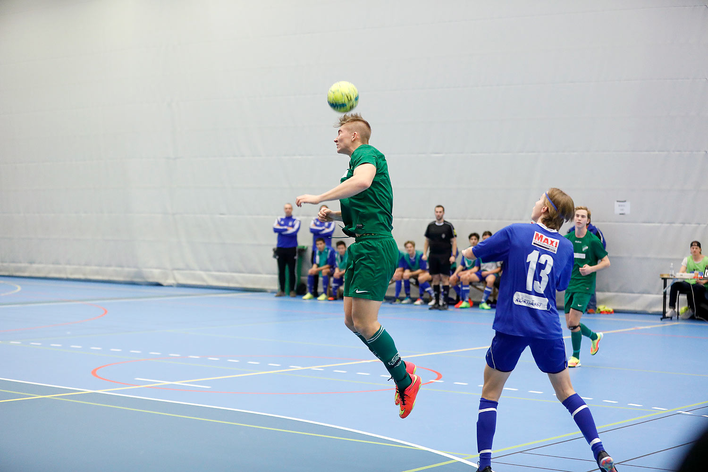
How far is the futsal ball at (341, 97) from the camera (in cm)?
671.1
